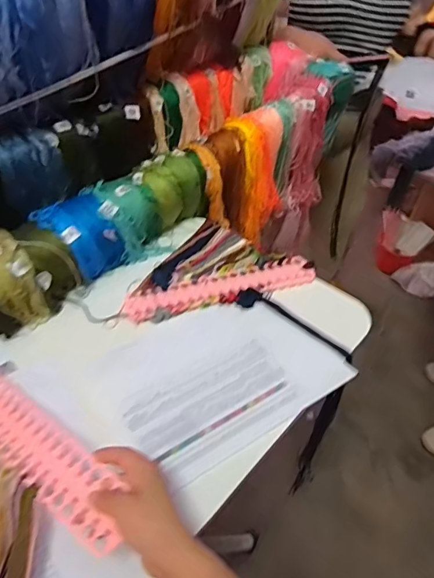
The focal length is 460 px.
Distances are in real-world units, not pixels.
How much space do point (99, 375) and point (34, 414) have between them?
4.11 inches

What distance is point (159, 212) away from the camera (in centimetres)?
75.9

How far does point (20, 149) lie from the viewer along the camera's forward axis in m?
0.72

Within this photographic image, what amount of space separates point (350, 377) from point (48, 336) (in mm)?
412

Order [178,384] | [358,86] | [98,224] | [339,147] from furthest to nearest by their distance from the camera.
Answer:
[339,147]
[358,86]
[98,224]
[178,384]

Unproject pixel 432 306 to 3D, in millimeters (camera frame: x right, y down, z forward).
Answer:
(883, 73, 1873)

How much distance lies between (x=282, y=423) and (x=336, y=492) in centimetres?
110.8

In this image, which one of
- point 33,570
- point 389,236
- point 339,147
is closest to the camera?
point 33,570

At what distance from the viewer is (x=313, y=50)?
1.02 meters

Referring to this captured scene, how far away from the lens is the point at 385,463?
58.53 inches

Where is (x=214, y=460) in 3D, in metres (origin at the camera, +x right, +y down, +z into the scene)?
(-0.003, 0.191, 0.511)

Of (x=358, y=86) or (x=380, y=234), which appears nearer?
(x=358, y=86)

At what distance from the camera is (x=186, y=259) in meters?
0.73

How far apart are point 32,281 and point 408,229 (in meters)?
1.71

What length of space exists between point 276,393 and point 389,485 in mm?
1137

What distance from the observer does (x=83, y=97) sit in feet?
2.54

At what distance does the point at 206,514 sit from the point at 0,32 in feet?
2.14

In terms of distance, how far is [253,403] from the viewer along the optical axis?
56.2 centimetres

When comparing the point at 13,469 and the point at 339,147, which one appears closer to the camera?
the point at 13,469

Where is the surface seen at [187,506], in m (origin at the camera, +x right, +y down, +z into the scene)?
(-0.031, 0.227, 0.475)

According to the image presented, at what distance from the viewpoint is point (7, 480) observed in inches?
17.75

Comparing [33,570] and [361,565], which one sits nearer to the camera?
[33,570]

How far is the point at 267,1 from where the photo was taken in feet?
3.10
